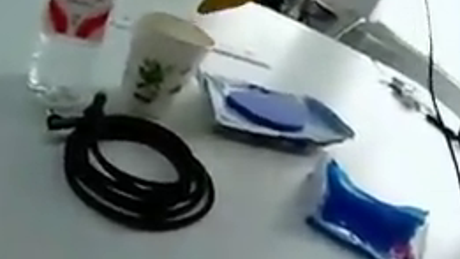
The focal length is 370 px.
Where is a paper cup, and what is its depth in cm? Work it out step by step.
Location: (170, 46)
Edges: (131, 45), (184, 83)
Span in the image = sqrt((184 - 131)**2 + (83 - 45)**2) = 65 px
True span ~ 5.6 cm
Depth = focal length * true span / span in the image = 370 * 5.6 / 65 = 31.9 cm
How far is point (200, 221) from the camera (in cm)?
25.7
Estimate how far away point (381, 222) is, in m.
0.331
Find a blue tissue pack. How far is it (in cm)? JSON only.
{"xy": [374, 228], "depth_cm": 32.9}
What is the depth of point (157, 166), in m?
0.284
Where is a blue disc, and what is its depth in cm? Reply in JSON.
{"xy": [284, 113], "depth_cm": 44.8}
